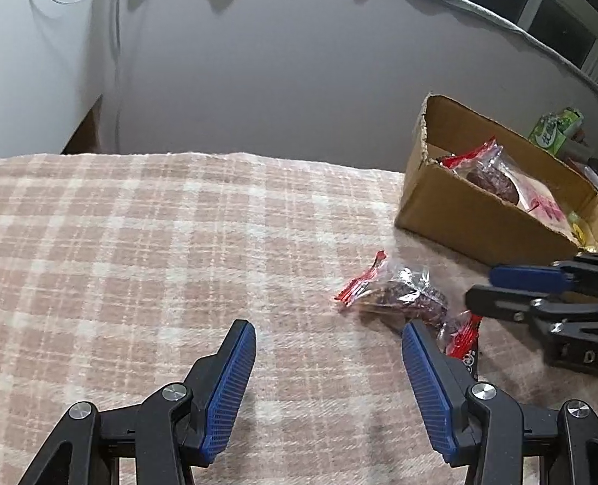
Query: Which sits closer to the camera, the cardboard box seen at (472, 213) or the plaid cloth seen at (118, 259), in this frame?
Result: Going with the plaid cloth.
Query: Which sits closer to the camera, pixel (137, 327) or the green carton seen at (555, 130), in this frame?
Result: Going with pixel (137, 327).
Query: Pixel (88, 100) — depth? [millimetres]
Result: Roughly 486 mm from the viewpoint.
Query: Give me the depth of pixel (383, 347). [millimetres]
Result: Pixel (383, 347) sits about 181 mm away.
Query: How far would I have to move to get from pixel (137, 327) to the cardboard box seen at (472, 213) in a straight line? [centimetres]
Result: Close to 22.4 cm.
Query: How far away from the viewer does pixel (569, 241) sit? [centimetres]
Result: 19.0 cm or so.
